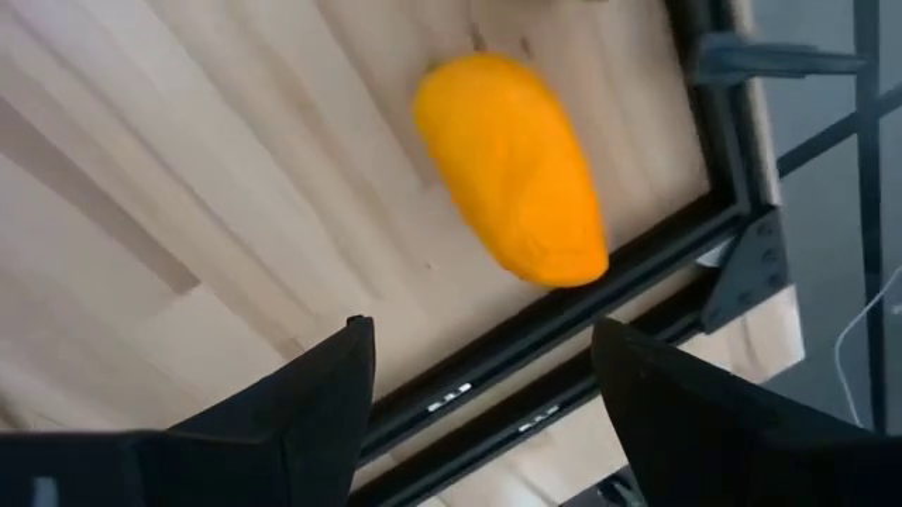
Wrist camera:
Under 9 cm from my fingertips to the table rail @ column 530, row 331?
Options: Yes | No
No
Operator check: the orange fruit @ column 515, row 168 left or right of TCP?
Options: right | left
right
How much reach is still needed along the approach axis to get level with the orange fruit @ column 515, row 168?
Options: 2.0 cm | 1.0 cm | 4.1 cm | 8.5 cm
8.5 cm
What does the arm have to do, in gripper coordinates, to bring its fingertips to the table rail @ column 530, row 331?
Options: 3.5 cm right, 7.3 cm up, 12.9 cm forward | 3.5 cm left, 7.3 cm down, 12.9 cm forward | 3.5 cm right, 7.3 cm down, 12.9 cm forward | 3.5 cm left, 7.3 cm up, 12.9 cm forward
3.5 cm right, 7.3 cm down, 12.9 cm forward
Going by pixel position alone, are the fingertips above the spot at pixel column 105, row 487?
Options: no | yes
yes
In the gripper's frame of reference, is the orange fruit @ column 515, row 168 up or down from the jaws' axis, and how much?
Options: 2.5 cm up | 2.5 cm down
2.5 cm up
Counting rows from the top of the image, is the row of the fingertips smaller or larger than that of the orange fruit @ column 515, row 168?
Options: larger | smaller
larger
